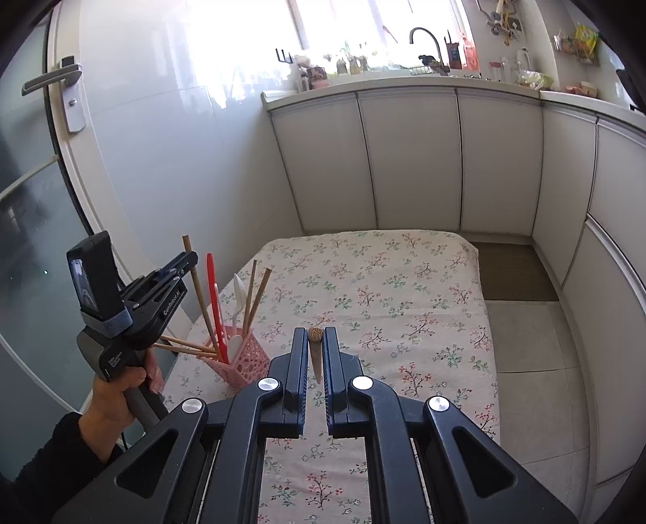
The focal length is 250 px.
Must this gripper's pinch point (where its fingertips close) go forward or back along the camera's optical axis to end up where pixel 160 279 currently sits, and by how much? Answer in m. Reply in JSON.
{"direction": "forward", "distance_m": 0.110}

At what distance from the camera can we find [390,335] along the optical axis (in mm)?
420

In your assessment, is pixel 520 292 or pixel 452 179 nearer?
pixel 520 292

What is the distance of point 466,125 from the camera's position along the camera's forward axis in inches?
27.77

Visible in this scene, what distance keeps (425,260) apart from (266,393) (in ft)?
1.822

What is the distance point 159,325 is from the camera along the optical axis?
0.183 metres

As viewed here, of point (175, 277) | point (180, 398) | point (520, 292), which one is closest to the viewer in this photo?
point (175, 277)

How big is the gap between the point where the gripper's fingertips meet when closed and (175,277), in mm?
177

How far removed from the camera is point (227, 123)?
28.62 inches

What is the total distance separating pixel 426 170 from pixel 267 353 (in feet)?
2.990

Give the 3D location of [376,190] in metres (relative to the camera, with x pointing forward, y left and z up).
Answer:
(1.033, -0.267, 0.361)

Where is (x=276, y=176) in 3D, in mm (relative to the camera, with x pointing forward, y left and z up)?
(1053, 178, 433)

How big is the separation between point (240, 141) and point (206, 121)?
7.31 inches

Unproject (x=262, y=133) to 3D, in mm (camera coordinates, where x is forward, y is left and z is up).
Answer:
(922, 226, 595)

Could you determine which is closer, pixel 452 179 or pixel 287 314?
pixel 287 314

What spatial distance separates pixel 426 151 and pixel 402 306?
72.4 cm

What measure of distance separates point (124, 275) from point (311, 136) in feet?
3.001

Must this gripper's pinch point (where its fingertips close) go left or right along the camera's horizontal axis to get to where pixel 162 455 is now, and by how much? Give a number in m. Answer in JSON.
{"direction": "left", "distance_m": 0.044}

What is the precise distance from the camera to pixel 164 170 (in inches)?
21.08

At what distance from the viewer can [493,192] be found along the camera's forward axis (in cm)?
82.2

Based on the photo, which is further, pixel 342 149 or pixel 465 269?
pixel 342 149

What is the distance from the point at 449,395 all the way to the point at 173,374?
51.7 cm

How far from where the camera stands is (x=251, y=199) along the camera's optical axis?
2.972 feet

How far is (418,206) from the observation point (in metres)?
1.008

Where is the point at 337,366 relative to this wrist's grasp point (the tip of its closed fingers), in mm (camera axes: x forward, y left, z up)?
(-37, -7, -1)

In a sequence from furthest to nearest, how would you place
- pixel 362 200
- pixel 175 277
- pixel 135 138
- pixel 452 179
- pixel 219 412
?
pixel 362 200
pixel 452 179
pixel 135 138
pixel 175 277
pixel 219 412

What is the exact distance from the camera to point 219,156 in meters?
0.724
